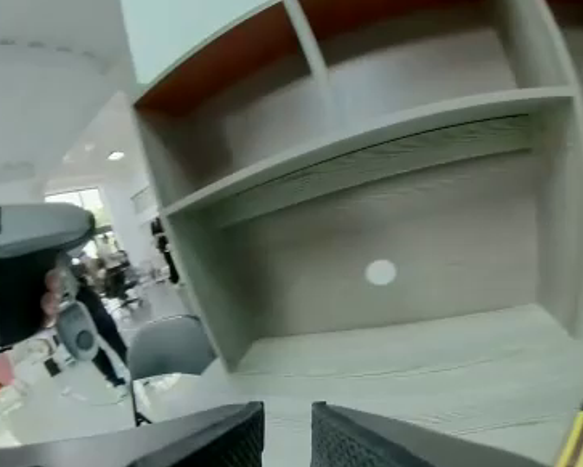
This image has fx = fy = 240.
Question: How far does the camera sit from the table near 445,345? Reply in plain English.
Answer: 12.9 inches or so.

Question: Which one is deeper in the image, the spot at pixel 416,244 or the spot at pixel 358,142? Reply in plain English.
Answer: The spot at pixel 416,244 is more distant.

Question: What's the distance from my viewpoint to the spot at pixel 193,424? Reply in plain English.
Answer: About 2.6 inches.

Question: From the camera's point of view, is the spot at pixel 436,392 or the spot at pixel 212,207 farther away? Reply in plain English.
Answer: That would be the spot at pixel 212,207.

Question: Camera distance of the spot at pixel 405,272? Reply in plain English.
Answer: I'd estimate 16.6 inches.

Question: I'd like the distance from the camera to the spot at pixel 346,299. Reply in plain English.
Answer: Somewhere near 18.4 inches.

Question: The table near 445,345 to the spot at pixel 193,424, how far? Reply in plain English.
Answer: About 15.9 inches.

